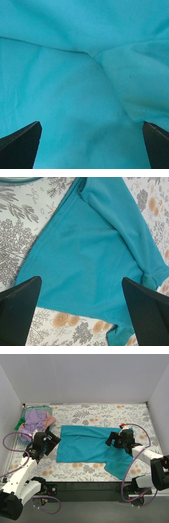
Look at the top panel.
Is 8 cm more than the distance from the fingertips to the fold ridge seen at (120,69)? yes
